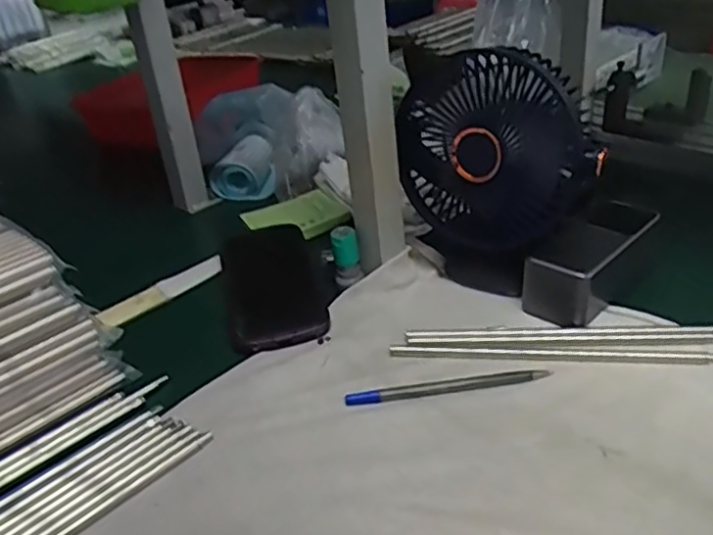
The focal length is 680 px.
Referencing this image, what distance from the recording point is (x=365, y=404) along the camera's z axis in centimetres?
46.6

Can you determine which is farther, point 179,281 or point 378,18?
point 179,281

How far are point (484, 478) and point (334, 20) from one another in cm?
33.0

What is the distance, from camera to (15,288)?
1.445ft

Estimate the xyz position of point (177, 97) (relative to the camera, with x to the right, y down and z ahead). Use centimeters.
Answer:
(-19.9, -18.9, 75.9)

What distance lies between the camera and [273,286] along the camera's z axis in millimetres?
656

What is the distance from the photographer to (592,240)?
54.2cm

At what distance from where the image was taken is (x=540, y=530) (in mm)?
365

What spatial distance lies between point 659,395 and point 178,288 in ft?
1.36

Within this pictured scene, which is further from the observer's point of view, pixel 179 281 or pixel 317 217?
pixel 317 217

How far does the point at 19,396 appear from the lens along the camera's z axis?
0.46m

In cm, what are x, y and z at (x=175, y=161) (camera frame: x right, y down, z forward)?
(-19.8, -11.6, 74.4)

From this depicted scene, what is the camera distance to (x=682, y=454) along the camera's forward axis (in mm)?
398

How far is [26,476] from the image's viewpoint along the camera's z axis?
17.13 inches

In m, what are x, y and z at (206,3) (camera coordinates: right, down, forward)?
(-0.415, -0.728, 1.877)

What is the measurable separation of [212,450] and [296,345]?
112 millimetres

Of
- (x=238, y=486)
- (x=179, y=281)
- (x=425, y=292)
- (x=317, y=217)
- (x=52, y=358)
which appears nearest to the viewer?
(x=238, y=486)

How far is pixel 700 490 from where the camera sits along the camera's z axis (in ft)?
1.23

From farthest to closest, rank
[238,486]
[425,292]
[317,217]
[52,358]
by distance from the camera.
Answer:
1. [317,217]
2. [425,292]
3. [52,358]
4. [238,486]

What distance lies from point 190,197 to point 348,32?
1.211 feet

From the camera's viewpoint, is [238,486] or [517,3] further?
[517,3]

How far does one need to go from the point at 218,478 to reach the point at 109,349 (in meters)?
0.14

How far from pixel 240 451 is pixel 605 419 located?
0.23 metres
